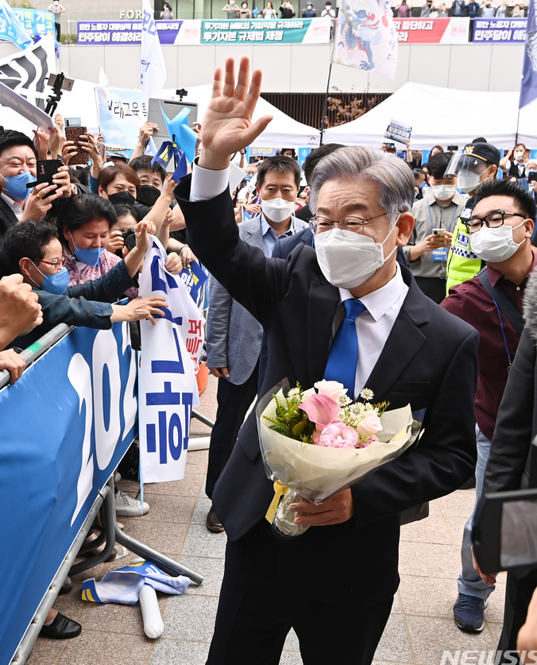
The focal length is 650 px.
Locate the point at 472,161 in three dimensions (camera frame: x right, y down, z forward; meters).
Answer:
(1.85, -1.55, 5.86)

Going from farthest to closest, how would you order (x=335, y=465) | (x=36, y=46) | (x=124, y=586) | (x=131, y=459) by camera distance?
(x=36, y=46), (x=131, y=459), (x=124, y=586), (x=335, y=465)

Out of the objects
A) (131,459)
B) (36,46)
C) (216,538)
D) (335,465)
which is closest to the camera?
(335,465)

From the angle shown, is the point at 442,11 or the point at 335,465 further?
the point at 442,11

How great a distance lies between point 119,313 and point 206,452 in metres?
2.24

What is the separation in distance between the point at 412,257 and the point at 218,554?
9.82 ft

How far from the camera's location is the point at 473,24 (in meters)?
24.4

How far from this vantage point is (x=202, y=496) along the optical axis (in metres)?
4.35

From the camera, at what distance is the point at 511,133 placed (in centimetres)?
1397

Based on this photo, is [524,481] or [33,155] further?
[33,155]

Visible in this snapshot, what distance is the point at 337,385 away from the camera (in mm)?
1548

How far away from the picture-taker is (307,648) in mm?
1913

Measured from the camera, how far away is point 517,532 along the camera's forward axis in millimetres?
782

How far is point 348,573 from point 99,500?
161cm

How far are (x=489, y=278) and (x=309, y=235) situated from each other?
939 millimetres

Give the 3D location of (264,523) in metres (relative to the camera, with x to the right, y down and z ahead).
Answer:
(-0.01, 0.58, 1.96)

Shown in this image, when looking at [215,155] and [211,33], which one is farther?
[211,33]

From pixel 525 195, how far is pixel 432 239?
5.76ft

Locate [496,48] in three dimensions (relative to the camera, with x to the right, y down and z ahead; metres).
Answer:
(8.58, -10.65, 24.23)

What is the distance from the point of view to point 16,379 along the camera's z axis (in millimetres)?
2107

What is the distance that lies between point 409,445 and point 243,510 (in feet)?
1.90

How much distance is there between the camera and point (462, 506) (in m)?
4.38

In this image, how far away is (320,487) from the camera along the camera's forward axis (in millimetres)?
1539
